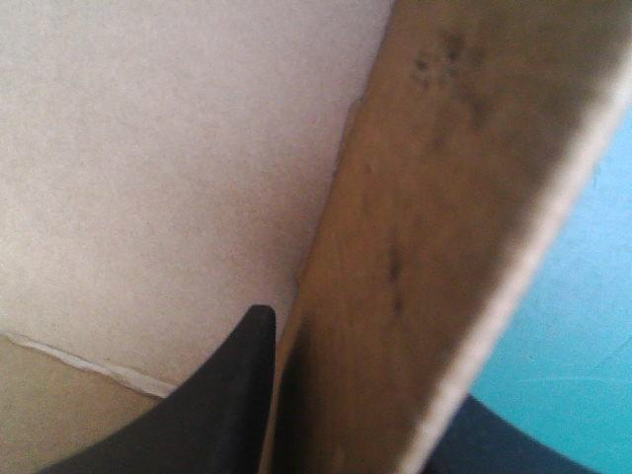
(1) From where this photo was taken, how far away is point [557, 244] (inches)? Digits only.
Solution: 5.7
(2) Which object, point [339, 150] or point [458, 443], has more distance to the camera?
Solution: point [339, 150]
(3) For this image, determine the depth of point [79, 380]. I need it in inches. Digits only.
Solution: 6.3
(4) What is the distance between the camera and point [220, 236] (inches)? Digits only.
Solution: 5.7
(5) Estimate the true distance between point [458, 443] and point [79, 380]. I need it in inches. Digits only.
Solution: 5.4
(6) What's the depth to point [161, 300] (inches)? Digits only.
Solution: 6.1
